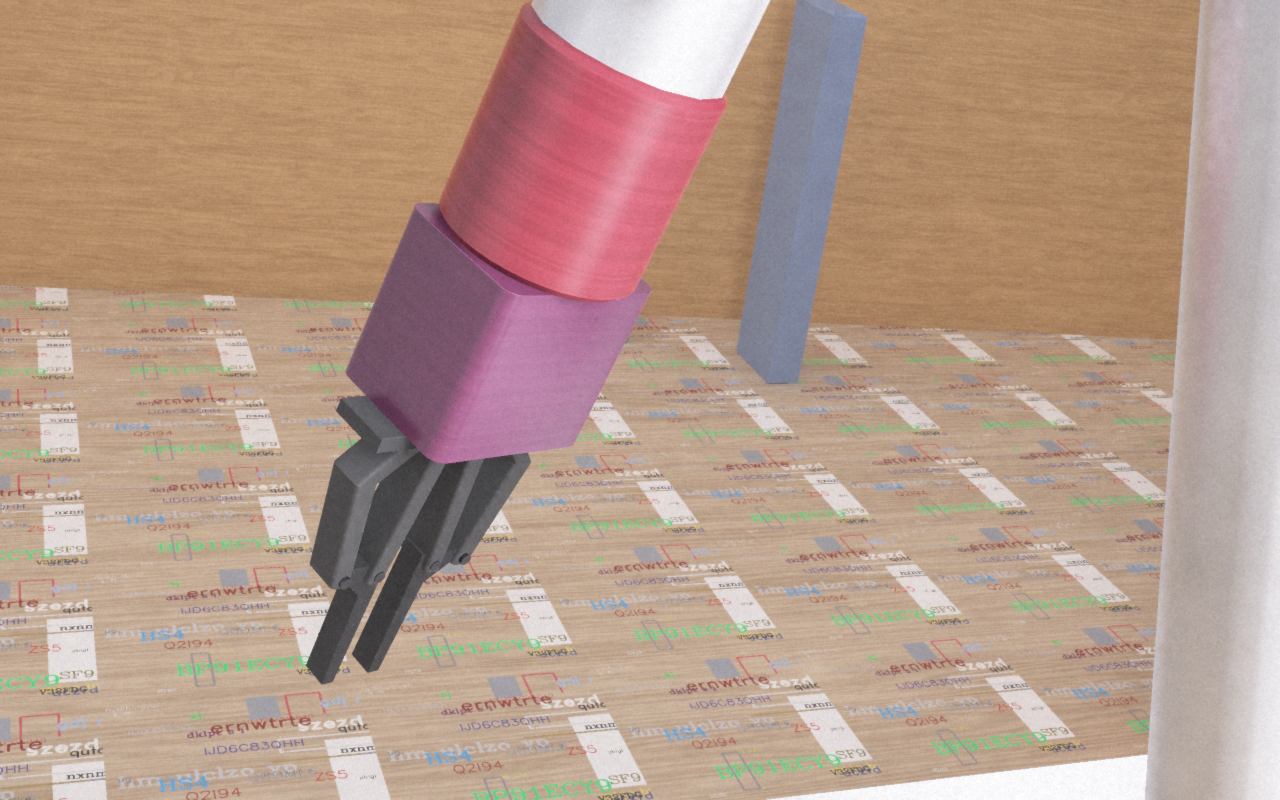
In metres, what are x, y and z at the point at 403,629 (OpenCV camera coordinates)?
(-0.373, 0.362, 2.548)

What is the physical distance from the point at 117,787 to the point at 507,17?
6.659 ft

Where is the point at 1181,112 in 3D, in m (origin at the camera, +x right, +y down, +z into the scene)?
(1.355, -0.719, 4.039)

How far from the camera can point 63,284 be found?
361.5cm

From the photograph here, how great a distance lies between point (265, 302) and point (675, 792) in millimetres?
1870

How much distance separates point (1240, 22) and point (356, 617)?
13.72 inches

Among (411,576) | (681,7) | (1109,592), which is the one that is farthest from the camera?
(1109,592)

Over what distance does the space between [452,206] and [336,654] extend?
0.177 meters

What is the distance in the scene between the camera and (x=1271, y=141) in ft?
1.225

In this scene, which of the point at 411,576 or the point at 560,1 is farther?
the point at 411,576

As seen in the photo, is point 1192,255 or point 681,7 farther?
point 681,7

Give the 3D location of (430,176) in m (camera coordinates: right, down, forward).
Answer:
(-0.479, -0.511, 3.692)

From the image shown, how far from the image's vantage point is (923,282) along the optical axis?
4.087 meters

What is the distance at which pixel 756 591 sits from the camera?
2.805m

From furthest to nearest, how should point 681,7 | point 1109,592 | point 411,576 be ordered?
point 1109,592
point 411,576
point 681,7

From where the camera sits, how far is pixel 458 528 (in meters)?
0.586

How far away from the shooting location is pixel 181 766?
2.173 metres

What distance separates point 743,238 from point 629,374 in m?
0.540

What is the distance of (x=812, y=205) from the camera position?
11.477ft

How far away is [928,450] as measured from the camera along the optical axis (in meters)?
3.449

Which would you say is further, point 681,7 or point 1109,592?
point 1109,592

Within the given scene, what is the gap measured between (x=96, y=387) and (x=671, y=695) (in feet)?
4.619

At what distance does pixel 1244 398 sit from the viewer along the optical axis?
395 mm
